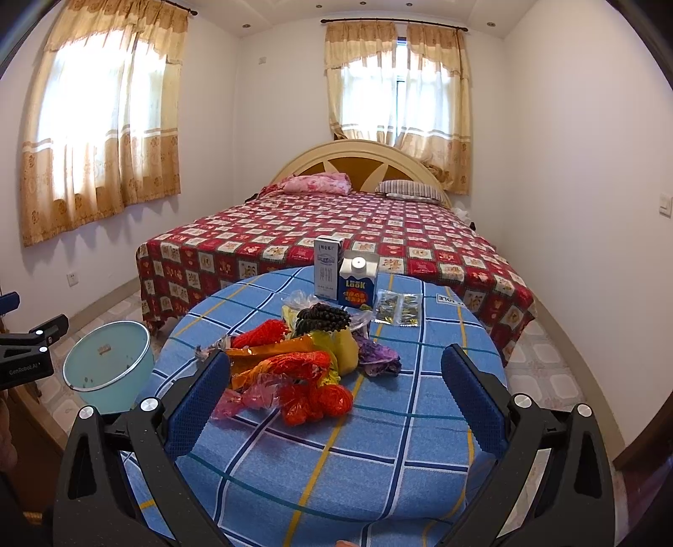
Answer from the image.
**I want to know how far the point at (x=359, y=285) is from the camera.**
about 0.52 metres

**Estimate depth: the point at (x=299, y=179).**
about 2.31 metres

**Estimate the camera's range to the point at (x=125, y=337).**
about 0.44 metres

**The point at (x=295, y=117) vs the point at (x=239, y=190): is the first one nearer the camera? (Y/N)**
Y

**What depth does the camera see the point at (x=321, y=153) at?**
about 2.56 metres

**What's the range from the camera to the point at (x=415, y=177)?**
about 2.42 metres

